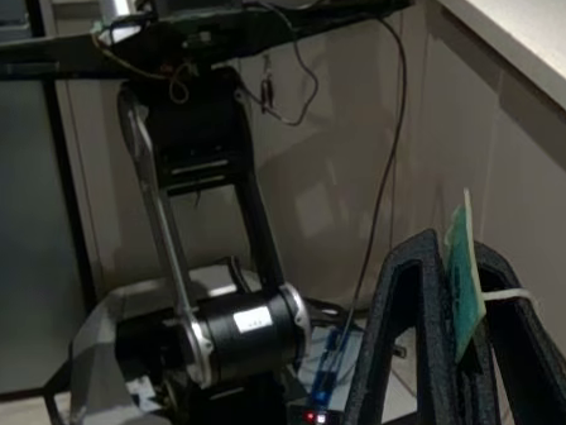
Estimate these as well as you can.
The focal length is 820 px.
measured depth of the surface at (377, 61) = 160 centimetres.
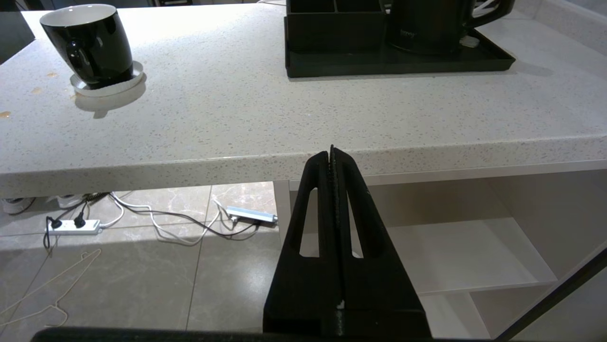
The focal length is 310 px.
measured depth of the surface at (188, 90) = 44 centimetres.
